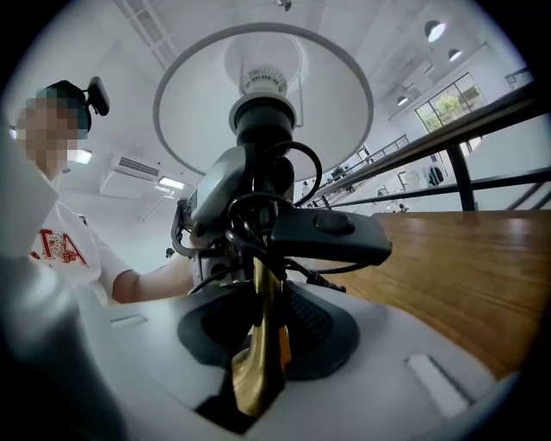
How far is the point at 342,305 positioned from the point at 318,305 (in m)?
0.013

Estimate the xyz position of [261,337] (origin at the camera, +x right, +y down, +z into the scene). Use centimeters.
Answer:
(-1.1, 9.7, 8.5)

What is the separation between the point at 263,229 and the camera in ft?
0.321

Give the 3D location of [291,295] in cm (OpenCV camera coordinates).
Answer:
(1.3, 5.6, 8.8)

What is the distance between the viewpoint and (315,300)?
70mm

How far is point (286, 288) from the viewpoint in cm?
9.5

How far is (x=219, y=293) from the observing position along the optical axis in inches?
2.93

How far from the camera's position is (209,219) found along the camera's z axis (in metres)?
0.105

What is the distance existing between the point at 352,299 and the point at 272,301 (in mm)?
61

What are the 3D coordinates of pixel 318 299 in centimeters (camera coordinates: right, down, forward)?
(2.7, 4.9, 7.0)

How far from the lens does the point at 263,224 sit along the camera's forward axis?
9.9 centimetres

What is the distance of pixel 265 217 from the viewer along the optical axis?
99 millimetres

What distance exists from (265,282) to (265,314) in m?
0.028

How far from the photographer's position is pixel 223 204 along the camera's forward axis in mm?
92

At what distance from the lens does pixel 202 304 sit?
59 millimetres
